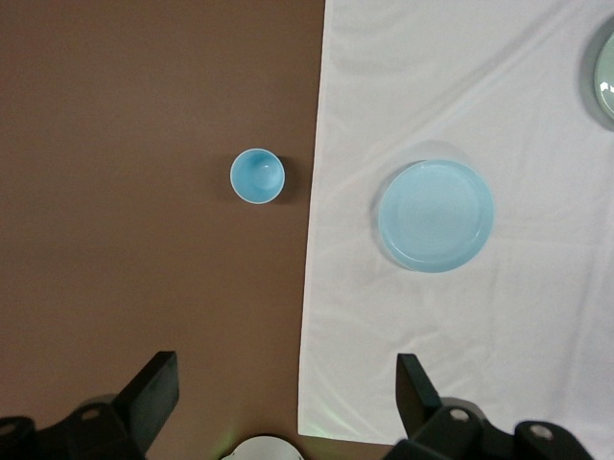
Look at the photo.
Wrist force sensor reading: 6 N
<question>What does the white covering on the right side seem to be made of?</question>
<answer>It seems to be made of fabric.</answer>
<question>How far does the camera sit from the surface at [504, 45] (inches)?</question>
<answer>approximately 21.7 in</answer>
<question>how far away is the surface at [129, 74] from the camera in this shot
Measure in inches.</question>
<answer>approximately 22.5 in</answer>
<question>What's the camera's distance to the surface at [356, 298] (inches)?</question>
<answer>approximately 25.2 in</answer>
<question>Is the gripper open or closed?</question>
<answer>It is open.</answer>
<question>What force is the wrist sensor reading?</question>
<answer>The wrist force sensor reads 6 N.</answer>
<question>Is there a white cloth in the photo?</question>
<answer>Yes, there is.</answer>
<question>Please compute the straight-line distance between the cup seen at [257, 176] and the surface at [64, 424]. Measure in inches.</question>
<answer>approximately 20.0 in</answer>
